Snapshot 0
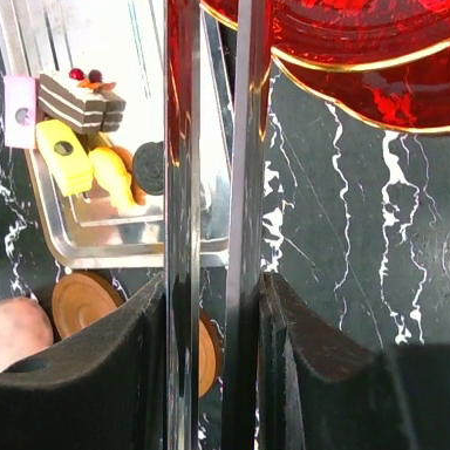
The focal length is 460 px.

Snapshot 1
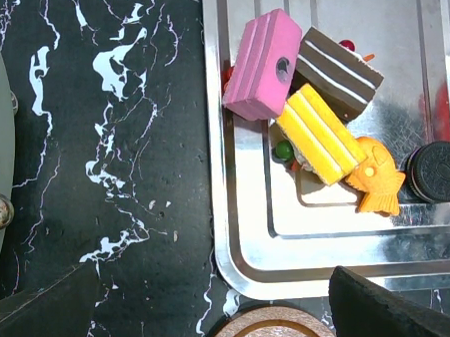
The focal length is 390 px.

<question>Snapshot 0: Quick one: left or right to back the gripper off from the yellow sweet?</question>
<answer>right</answer>
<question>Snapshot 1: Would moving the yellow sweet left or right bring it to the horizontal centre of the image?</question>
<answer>left</answer>
